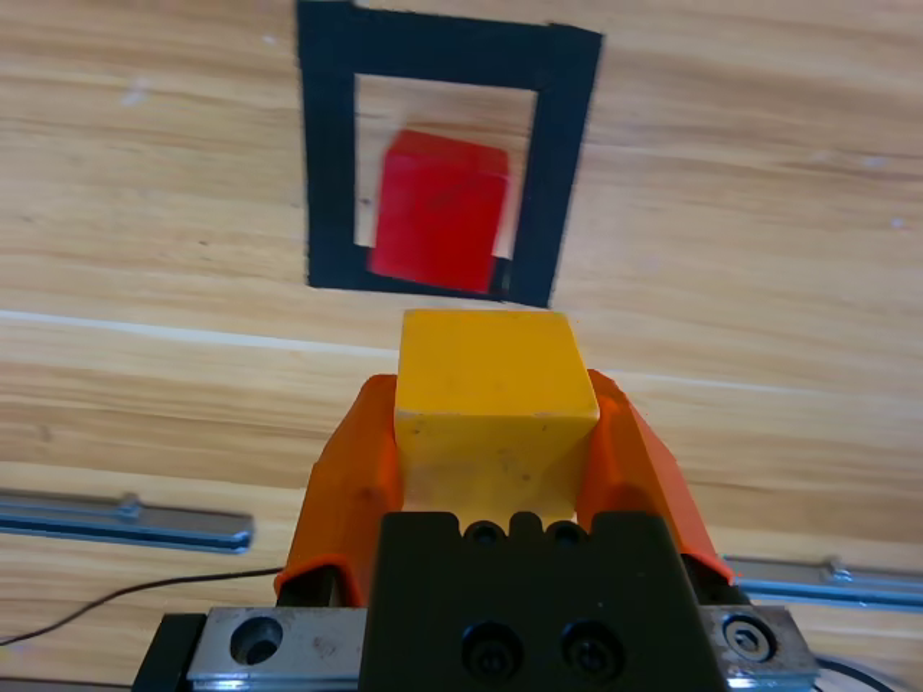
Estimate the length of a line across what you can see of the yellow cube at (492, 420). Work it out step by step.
Physical size ≈ 4.0 cm
Edges: (394, 418), (596, 423)
Size in pixels = sqrt((596 - 394)^2 + (423 - 418)^2) = 202 px
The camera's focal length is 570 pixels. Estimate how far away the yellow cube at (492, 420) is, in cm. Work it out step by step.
Distance from the camera = focal length * physical size / size in pixels = 570 * 4.0 / 202 = 11.3 cm
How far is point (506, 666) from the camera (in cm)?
6.5
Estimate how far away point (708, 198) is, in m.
0.213
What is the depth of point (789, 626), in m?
0.076
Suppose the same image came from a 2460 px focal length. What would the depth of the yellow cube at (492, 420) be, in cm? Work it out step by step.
Distance from the camera = focal length * physical size / size in pixels = 2460 * 4.0 / 202 = 48.7 cm
